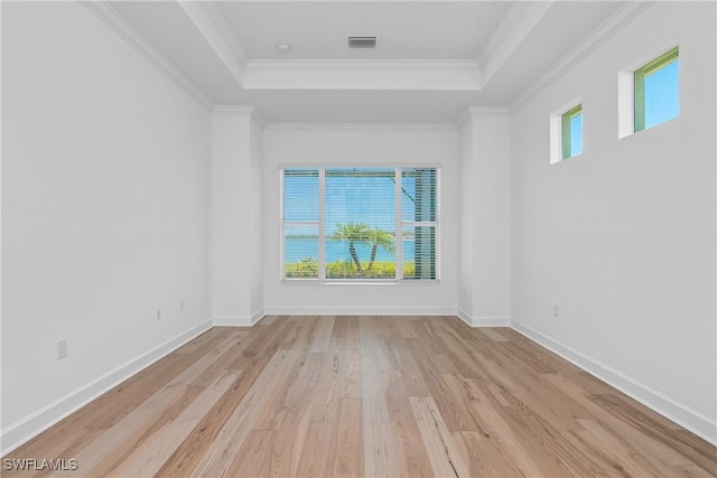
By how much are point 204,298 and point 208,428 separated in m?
2.76

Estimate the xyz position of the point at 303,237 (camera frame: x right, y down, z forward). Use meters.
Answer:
(-0.81, -0.02, 6.07)

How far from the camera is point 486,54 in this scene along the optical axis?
160 inches

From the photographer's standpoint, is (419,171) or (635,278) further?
(419,171)

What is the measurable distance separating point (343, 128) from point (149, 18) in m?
3.10

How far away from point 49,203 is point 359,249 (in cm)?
412

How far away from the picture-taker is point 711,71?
2.21 meters

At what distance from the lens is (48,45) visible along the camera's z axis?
7.92 feet

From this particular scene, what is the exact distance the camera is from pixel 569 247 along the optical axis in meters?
3.70

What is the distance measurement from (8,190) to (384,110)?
389 cm

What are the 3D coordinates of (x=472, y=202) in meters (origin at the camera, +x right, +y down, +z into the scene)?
(1.42, -0.46, 5.20)

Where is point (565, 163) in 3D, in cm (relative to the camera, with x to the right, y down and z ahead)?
(189, -69, 381)

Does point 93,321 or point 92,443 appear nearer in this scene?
point 92,443

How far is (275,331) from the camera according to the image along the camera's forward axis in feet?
15.8

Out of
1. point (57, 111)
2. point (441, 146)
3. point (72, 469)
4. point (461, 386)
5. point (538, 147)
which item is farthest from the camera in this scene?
point (441, 146)

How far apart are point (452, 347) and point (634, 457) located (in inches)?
84.5

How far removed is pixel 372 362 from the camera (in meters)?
3.61

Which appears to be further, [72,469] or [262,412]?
[262,412]

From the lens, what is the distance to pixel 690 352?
7.71ft

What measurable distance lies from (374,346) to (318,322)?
1.36 metres

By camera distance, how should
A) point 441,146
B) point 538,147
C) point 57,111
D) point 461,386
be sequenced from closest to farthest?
1. point 57,111
2. point 461,386
3. point 538,147
4. point 441,146

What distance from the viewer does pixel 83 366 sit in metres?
2.68

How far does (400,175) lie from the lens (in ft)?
19.7
